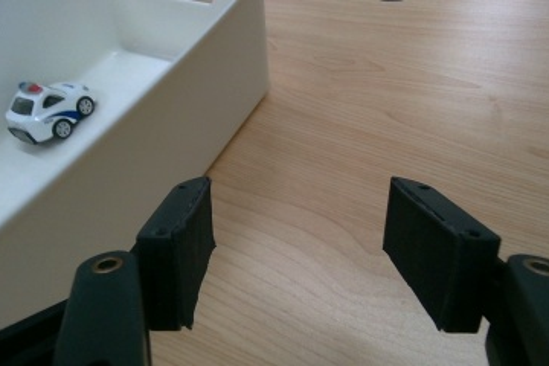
Prompt: depth from camera for the bin
Measure in millimeters. Answer in JSON.
Response: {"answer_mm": 165}

Prompt: Determine the physical width of the car. Measure in millimeters. Answer in JSON.
Response: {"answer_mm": 40}

Prompt: The car is how far from the camera? Measure in millimeters. Answer in JSON.
Response: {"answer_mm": 247}

